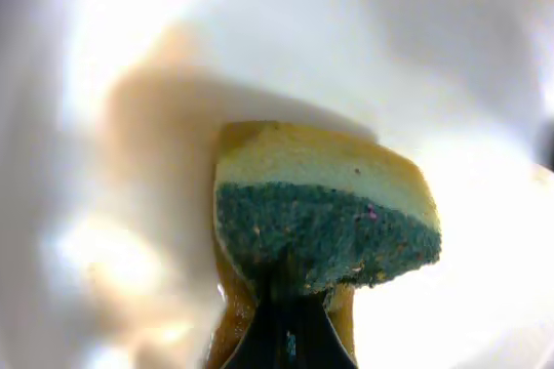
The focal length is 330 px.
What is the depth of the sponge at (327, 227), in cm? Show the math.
True size ≈ 4.4 cm
Opposite edges: (327, 131), (327, 291)
Apparent size = 291 - 131 = 160 px
Depth = focal length × true size / apparent size = 330 × 4.4 / 160 = 9.1 cm
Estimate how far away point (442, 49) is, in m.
0.10
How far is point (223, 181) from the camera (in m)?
0.08
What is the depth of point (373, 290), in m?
0.12
